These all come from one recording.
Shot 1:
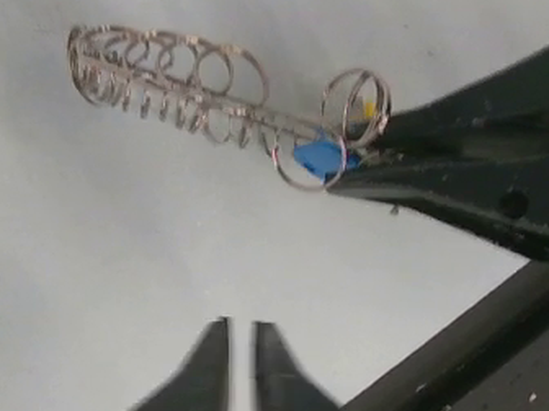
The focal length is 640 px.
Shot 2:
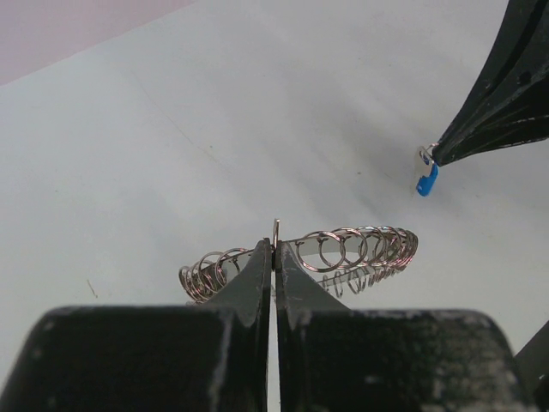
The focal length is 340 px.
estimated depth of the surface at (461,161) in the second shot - 43.0 cm.
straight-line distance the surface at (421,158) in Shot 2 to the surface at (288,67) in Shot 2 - 31.5 cm.
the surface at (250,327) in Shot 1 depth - 34.5 cm.
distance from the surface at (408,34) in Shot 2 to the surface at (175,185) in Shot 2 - 45.3 cm.
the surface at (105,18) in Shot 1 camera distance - 32.2 cm.
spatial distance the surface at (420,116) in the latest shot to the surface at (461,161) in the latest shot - 8.6 cm.
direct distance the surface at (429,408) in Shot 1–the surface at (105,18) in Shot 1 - 28.0 cm.
